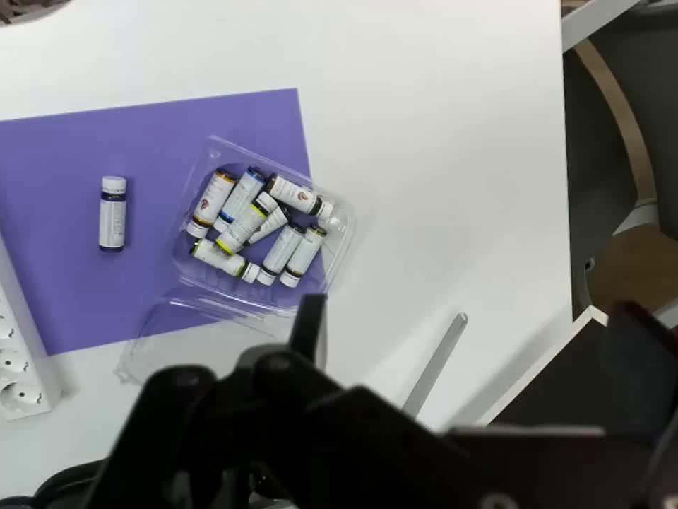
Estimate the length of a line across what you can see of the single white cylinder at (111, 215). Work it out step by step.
Actual size ~ 7.7 cm
Edges: (110, 249), (114, 176)
Apparent size = sqrt((114 - 110)**2 + (249 - 176)**2) = 73 px
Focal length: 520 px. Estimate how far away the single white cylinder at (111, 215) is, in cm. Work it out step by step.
Distance from the camera = focal length * actual size / apparent size = 520 * 7.7 / 73 = 54.8 cm
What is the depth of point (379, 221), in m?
0.649
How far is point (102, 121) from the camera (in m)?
0.529
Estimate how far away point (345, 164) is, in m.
0.611
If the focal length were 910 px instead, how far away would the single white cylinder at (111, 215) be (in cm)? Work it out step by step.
Distance from the camera = focal length * actual size / apparent size = 910 * 7.7 / 73 = 96.0 cm
